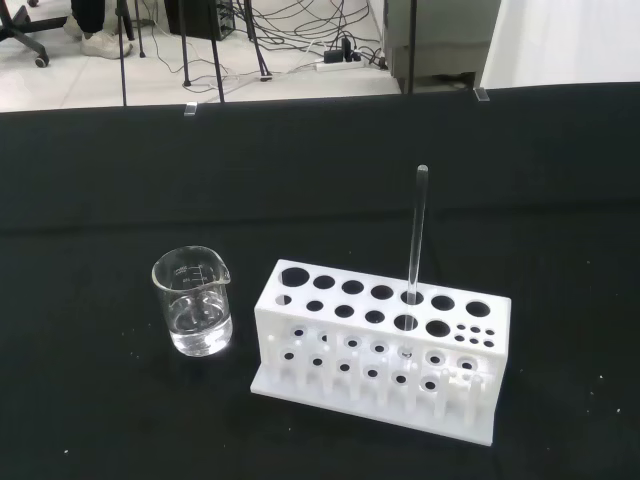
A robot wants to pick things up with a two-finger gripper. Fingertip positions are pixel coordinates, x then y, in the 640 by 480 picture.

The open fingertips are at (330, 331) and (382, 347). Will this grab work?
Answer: No

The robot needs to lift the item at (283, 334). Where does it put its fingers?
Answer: [[401, 213], [408, 185]]

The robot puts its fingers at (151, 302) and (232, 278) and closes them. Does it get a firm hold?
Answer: Yes

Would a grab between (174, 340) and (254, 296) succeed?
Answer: No

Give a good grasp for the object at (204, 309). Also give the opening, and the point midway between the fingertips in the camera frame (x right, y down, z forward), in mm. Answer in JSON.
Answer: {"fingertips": [[147, 299], [237, 278]], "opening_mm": 90, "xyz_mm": [-130, 48, 612]}

